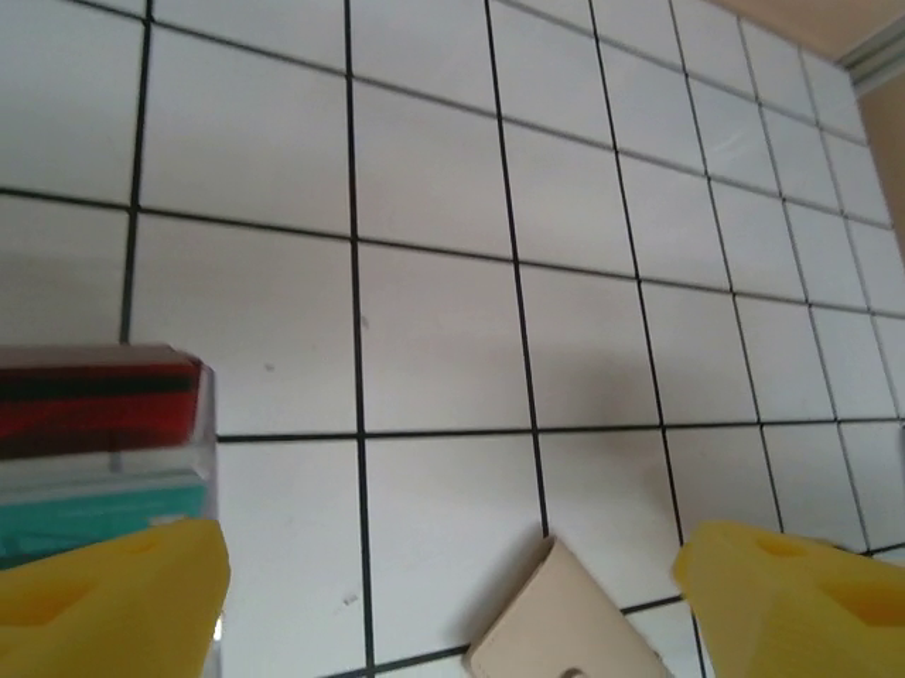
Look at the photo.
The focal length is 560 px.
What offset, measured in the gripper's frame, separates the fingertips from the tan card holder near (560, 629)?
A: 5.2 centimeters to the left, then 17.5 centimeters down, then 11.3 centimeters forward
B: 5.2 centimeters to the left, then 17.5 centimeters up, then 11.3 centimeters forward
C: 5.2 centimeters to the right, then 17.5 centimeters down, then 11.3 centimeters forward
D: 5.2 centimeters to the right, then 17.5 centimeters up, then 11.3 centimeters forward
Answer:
C
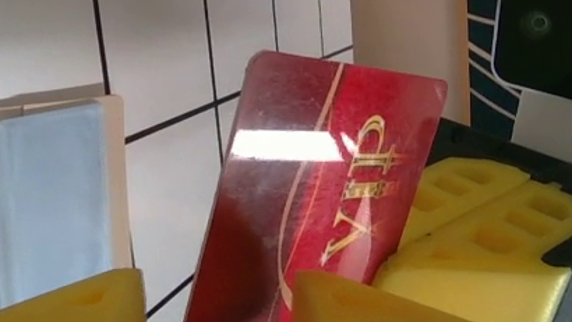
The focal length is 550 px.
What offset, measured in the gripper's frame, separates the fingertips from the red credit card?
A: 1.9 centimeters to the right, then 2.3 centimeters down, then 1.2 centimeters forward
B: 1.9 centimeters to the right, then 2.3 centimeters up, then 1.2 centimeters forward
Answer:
B
